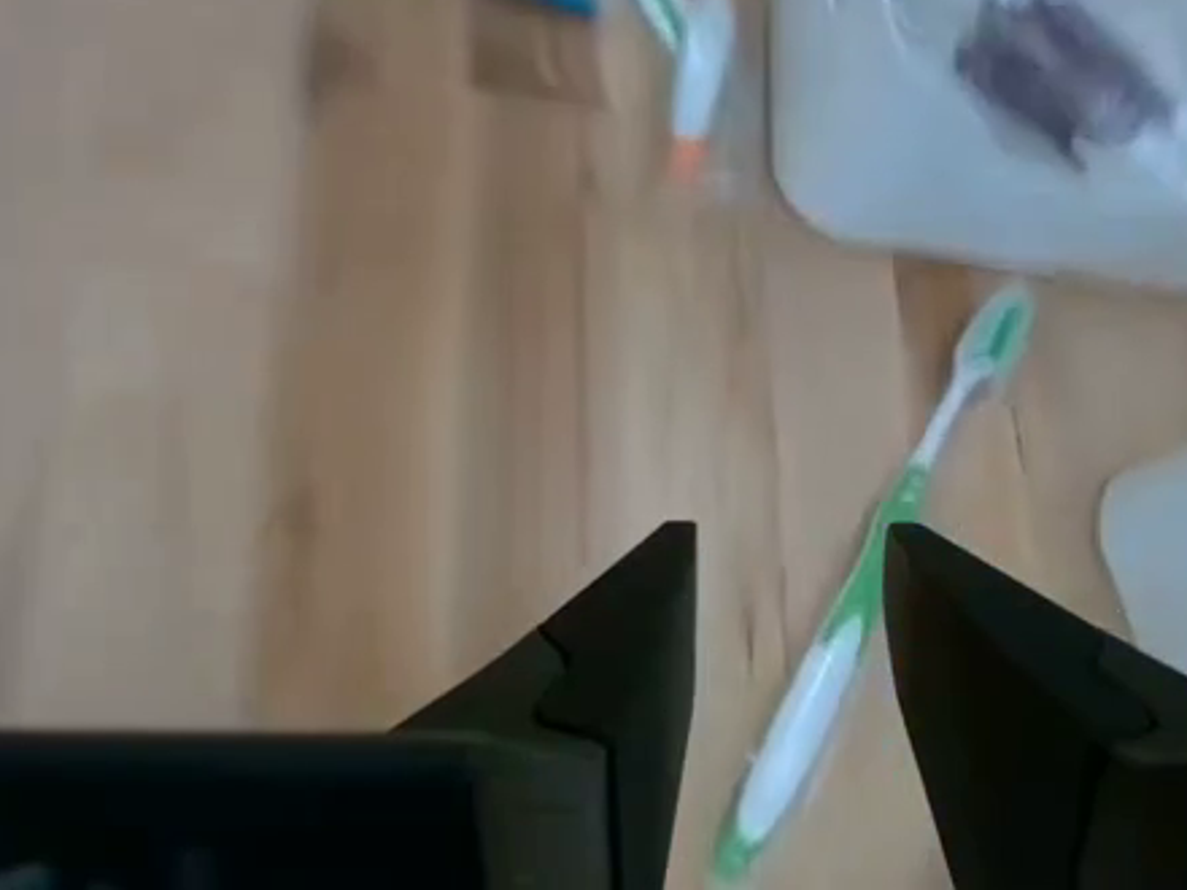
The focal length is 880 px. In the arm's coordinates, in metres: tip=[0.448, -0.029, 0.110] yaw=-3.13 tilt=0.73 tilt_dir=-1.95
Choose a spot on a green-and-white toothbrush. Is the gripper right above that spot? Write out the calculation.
Green-and-white toothbrush: at (994, 338)
Going straight down, the gripper lands at: (591, 621)
Error right in the picture ≈ 0.125 m
Error up in the picture ≈ 0.092 m
Picture right, in the arm's axes = (cos(yaw), sin(yaw)) = (cos(-3.13), sin(-3.13)) = (-1.000, -0.012)
Picture up, in the arm's axes = (-sin(yaw), cos(yaw)) = (0.012, -1.000)
Move = error right × picture right + error up × picture up = 0.125 × (-1.000, -0.012) + 0.092 × (0.012, -1.000) = (-0.124, -0.093) m
New position = tip + move = (0.448, -0.029) + (-0.124, -0.093) = (0.324, -0.122) m
Distance to move = √((-0.124)² + (-0.093)²) = 0.155 m
Lined up (within 0.02 m)? 0.155 ≥ 0.02, so no
